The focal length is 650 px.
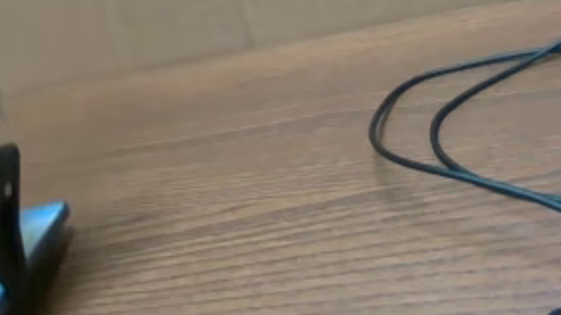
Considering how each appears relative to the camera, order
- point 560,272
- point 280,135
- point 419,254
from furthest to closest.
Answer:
point 280,135
point 419,254
point 560,272

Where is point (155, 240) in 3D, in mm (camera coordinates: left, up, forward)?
(82, -54, 420)

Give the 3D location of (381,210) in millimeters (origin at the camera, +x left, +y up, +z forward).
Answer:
(-59, -31, 391)

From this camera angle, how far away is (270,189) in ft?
1.436

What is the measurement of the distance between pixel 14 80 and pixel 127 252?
38.7 centimetres

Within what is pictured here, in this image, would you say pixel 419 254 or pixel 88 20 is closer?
pixel 419 254

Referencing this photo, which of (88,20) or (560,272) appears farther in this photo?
(88,20)

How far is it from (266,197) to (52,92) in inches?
14.57

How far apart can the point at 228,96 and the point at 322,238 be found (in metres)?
0.224

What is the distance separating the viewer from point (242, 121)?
0.524m

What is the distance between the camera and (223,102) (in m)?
0.562

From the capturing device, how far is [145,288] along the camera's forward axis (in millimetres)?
383

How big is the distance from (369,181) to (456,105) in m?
0.098

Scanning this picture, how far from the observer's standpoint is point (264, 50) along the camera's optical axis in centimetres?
63.7

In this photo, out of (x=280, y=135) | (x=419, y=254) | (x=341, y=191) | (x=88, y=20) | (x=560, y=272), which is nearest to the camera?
(x=560, y=272)

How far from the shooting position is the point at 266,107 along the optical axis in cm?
53.4

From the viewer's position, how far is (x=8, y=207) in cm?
33.8

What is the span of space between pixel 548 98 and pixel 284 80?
0.713 feet

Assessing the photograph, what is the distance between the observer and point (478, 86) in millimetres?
476

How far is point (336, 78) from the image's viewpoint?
0.548 m

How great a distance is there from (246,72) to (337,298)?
12.05 inches

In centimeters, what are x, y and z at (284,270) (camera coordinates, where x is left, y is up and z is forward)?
(-0.1, -6.3, 36.8)
